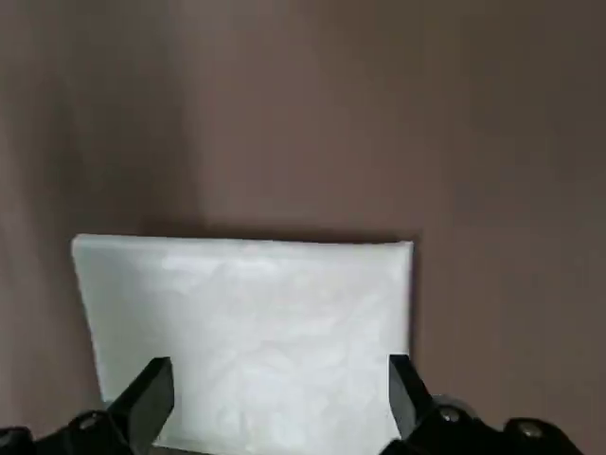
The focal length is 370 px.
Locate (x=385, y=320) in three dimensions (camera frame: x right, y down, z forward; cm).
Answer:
(7.8, 8.7, 34.8)

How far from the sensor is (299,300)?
0.369 metres

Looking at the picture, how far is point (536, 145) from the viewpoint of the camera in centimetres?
30.0

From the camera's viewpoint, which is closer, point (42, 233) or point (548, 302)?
point (548, 302)

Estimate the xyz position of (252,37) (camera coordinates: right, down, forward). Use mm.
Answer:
(-50, -184, 351)

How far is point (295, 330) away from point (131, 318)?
0.203 m

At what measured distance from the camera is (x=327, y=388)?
0.377 meters

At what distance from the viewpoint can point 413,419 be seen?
0.354 feet

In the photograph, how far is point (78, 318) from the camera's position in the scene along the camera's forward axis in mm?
463

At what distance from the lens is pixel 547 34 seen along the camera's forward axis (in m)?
0.287

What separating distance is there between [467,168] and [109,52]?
0.388m

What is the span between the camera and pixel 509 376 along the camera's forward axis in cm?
33.1

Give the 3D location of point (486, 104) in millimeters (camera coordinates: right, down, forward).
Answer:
(153, -104, 306)

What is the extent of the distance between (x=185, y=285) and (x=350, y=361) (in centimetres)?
19.5

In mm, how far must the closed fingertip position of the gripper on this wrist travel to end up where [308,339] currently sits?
226

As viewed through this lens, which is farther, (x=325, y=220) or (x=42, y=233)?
(x=42, y=233)

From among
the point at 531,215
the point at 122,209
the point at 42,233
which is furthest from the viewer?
the point at 42,233

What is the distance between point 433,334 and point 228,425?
25.1 centimetres

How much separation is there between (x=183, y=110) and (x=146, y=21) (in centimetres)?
10.0

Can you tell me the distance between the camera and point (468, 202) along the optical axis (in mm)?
320

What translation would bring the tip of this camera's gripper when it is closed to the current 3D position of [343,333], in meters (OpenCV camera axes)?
(0.047, 0.048, 0.207)

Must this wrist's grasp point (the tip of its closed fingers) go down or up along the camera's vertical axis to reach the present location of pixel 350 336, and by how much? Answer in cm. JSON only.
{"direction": "down", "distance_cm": 5.2}

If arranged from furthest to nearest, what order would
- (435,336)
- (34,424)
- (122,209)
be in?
(34,424)
(122,209)
(435,336)

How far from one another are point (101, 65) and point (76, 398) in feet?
1.380

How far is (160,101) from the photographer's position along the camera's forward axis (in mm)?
388

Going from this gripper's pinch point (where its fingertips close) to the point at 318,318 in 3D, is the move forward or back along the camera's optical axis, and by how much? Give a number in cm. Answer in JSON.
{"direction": "forward", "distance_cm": 21.3}

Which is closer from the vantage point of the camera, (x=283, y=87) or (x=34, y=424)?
(x=283, y=87)
